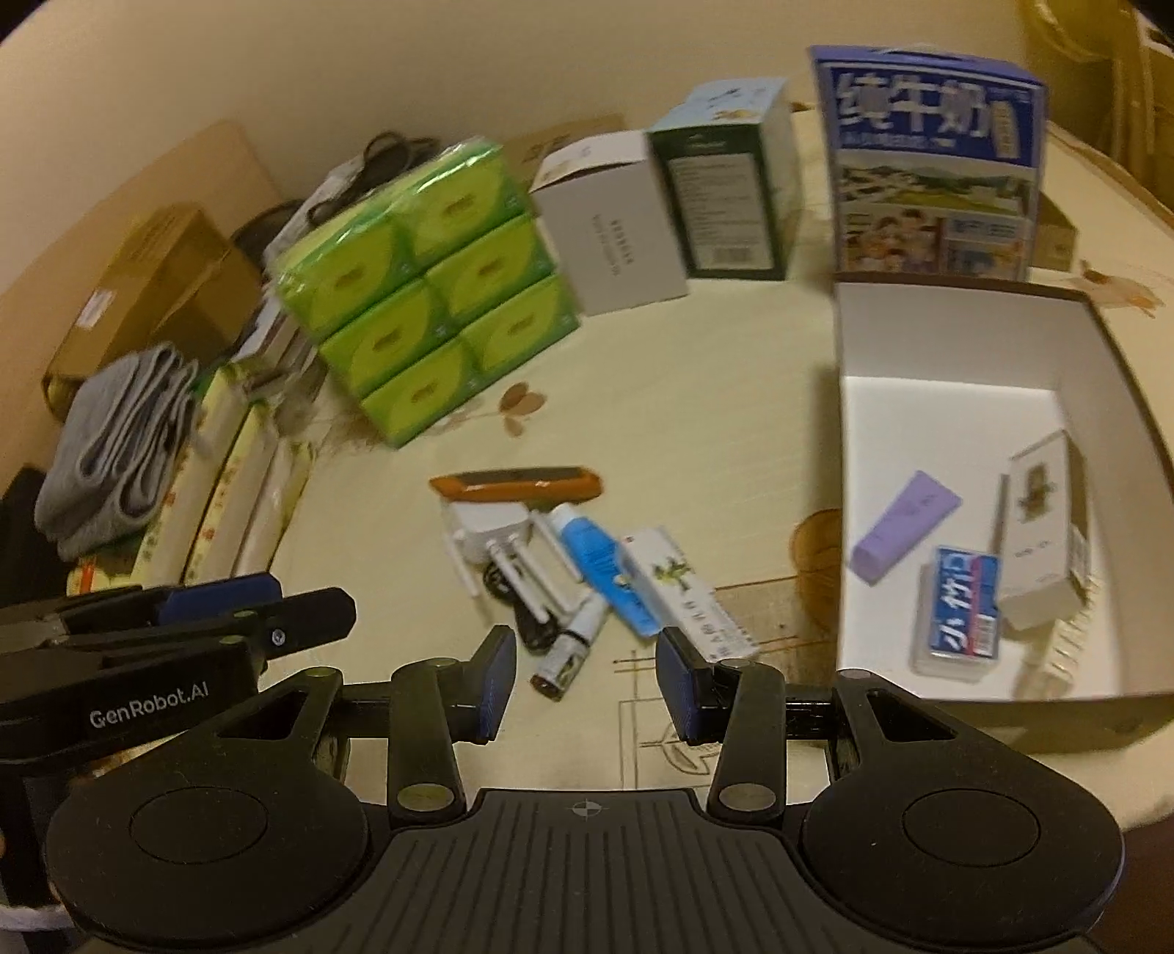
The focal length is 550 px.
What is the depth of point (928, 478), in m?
0.380
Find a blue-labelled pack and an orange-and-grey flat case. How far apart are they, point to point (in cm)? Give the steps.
Blue-labelled pack: at (960, 610), depth ≈ 28.8 cm
Orange-and-grey flat case: at (514, 481), depth ≈ 46.3 cm
Offset across the image ≈ 31.2 cm
Depth offset = 46.3 - 28.8 = 17.5 cm
Straight-line distance = √(offset across the image² + depth offset²) = √(31.2² + 17.5²) = 35.8 cm
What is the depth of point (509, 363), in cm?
62.6
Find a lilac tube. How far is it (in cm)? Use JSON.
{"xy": [905, 525], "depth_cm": 35.1}
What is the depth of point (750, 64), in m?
0.875
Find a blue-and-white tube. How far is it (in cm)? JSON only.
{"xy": [593, 551], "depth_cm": 42.5}
